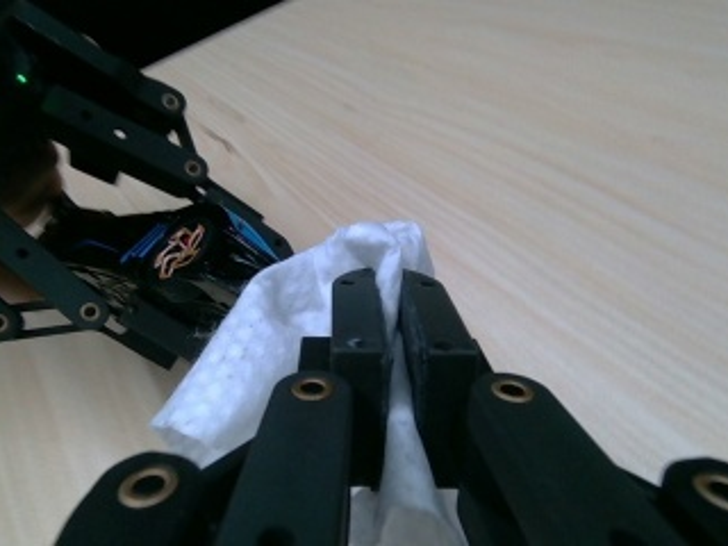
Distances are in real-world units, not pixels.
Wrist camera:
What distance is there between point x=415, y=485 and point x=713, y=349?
About 6.3 in
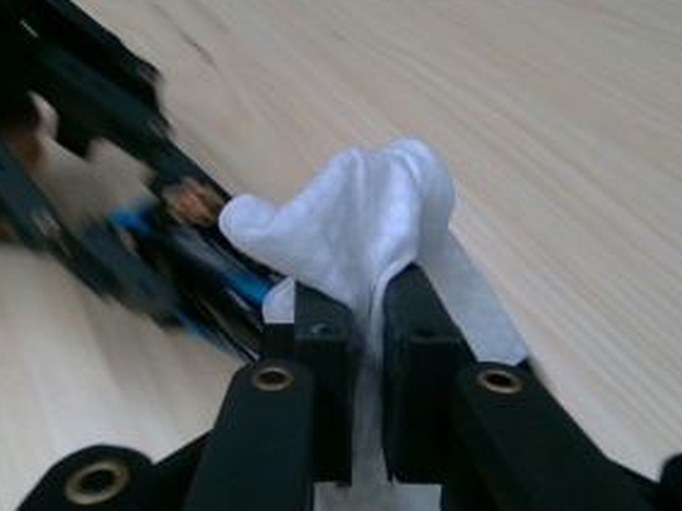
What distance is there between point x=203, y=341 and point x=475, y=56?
About 9.2 in
